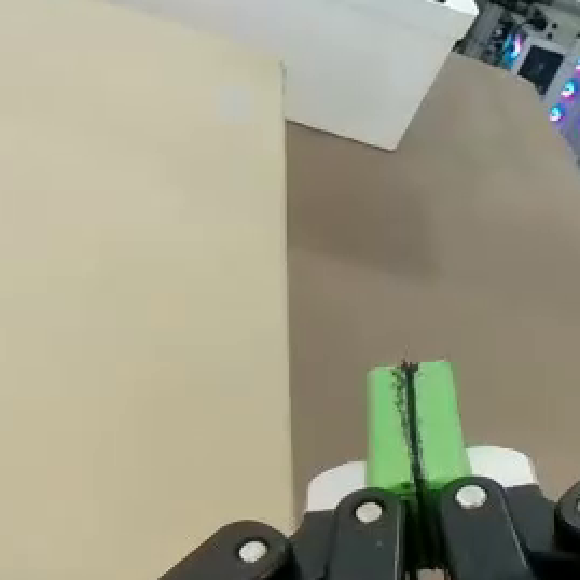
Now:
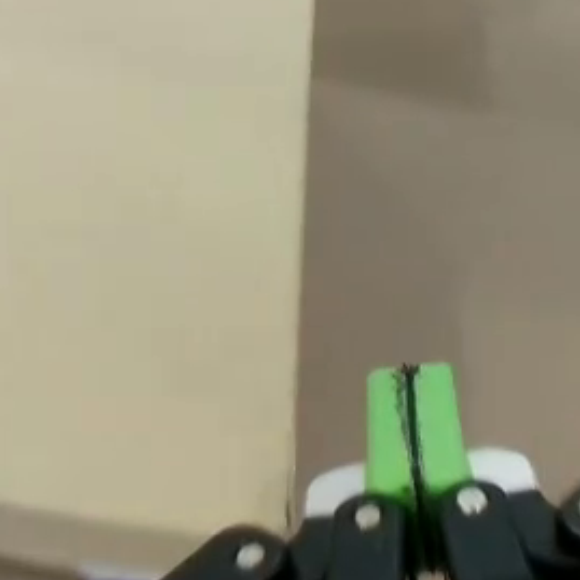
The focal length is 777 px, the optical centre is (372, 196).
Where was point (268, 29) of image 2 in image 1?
[242, 159]
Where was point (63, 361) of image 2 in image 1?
[36, 461]
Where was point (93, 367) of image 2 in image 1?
[70, 470]
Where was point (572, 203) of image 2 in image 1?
[519, 364]
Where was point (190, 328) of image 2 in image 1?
[176, 438]
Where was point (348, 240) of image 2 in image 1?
[300, 391]
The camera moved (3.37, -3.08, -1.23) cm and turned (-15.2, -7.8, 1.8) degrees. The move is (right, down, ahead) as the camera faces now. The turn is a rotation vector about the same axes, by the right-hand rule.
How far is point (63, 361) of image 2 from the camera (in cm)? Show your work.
In image 1: (36, 461)
Lens distortion: too large to triangulate
Depth by eye ≈ 22.7 cm
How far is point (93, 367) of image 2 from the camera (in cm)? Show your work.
In image 1: (70, 470)
Lens distortion: too large to triangulate
Depth by eye ≈ 22.9 cm
